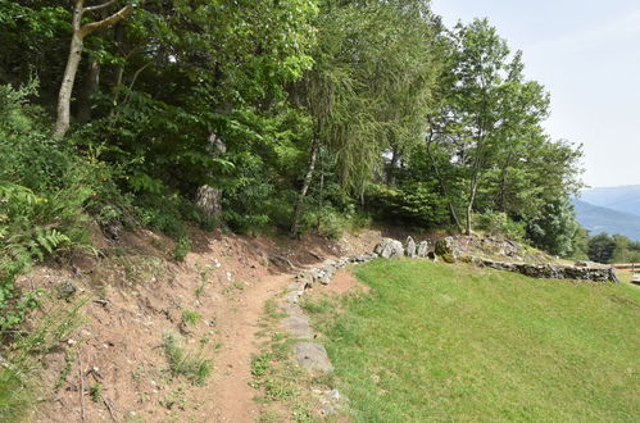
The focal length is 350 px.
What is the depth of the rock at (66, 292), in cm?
440.2
